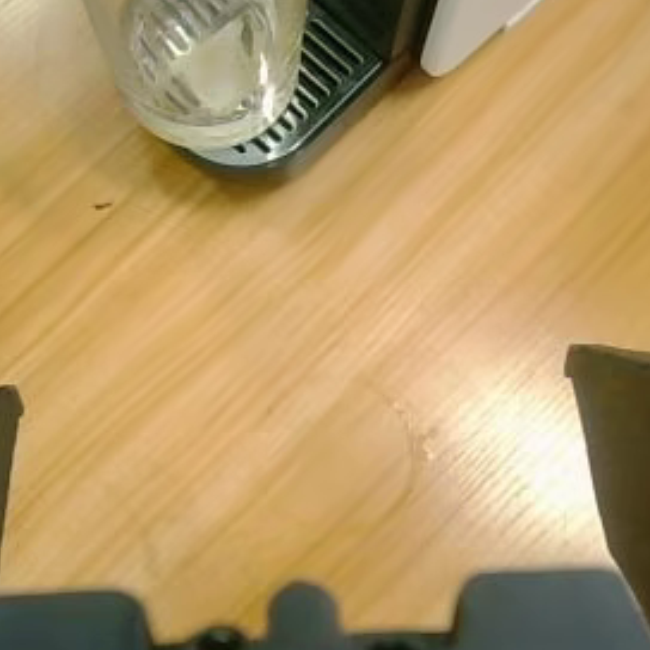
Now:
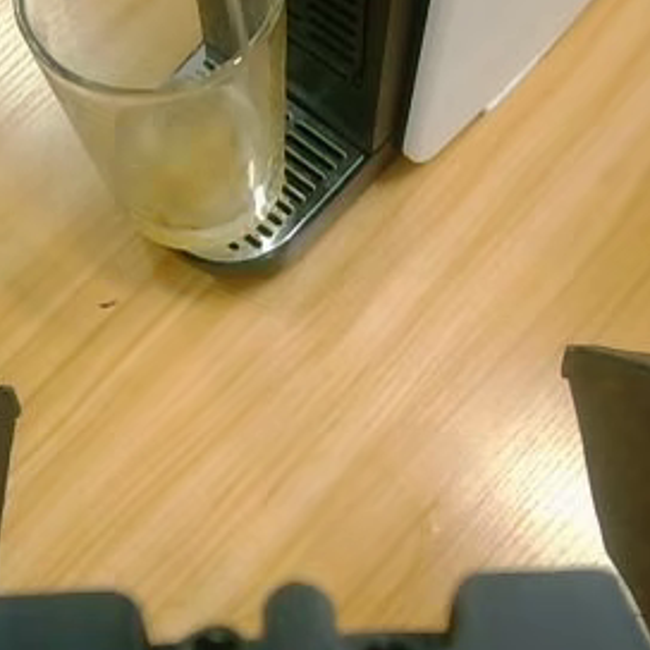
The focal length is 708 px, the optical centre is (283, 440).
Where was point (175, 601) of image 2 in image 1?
[167, 515]
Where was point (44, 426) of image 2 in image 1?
[32, 331]
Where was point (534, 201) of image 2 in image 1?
[548, 128]
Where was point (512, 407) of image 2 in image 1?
[513, 337]
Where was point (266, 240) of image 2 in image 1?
[273, 145]
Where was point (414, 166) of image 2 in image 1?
[430, 79]
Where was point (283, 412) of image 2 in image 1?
[282, 329]
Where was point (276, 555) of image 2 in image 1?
[271, 474]
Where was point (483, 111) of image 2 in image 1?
[504, 27]
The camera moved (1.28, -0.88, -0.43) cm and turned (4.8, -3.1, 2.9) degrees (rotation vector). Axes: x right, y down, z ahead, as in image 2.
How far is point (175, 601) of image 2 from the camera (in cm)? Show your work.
In image 1: (167, 515)
Lens distortion: small
Without the rotation = (167, 515) rotated by (-4.8, 3.1, -2.9) degrees = (210, 580)
Shift in x = 210 - 175 = 35 px
Pixels from centre = 210 - 283 = -73 px
Depth = (focal length · move right - pixels from centre · move ahead) / shift = (708 · 1.28 - (-73) · (-0.43)) / 35 = (906.24 - 31.39) / 35 = 874.85 / 35 = 25.0 cm
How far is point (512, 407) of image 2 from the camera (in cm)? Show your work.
In image 1: (513, 337)
Lens distortion: small
Without the rotation = (513, 337) rotated by (-4.8, 3.1, -2.9) degrees = (550, 383)
Shift in x = 550 - 512 = 38 px
Pixels from centre = 550 - 283 = 267 px
Depth = (focal length · move right - pixels from centre · move ahead) / shift = (708 · 1.28 - 267 · (-0.43)) / 38 = (906.24 - (-114.81)) / 38 = 1021.05 / 38 = 26.9 cm
